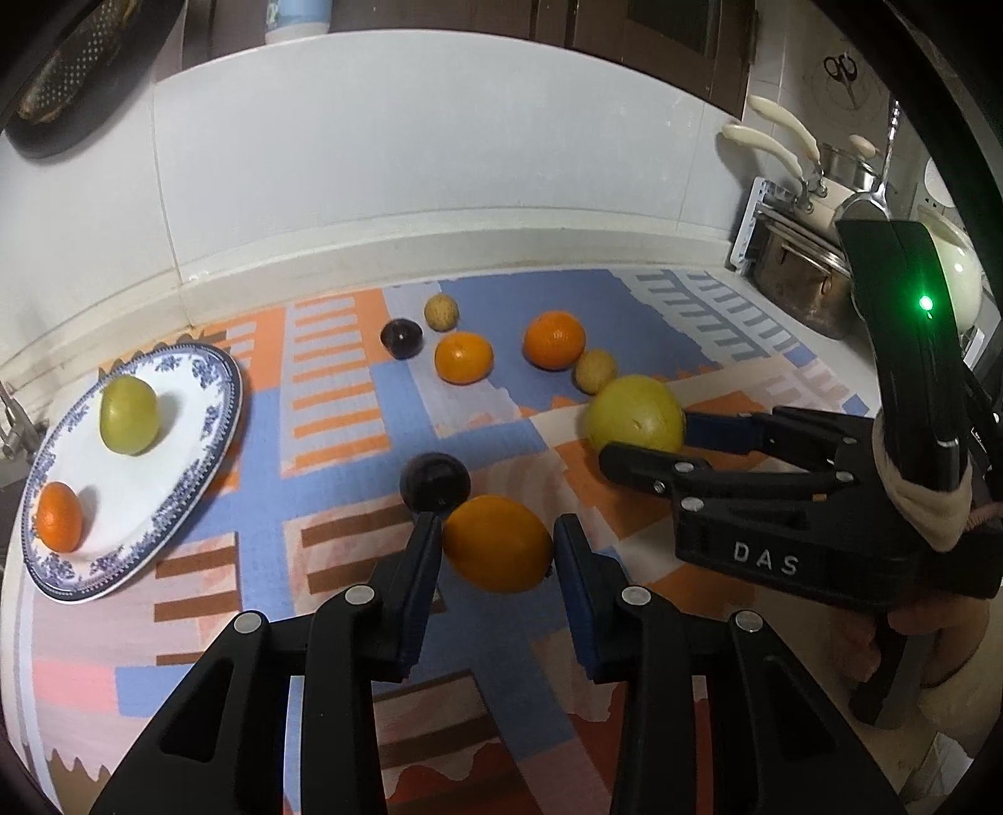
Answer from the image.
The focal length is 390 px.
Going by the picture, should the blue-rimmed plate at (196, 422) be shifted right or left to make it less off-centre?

right

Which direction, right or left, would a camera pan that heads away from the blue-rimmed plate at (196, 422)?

right

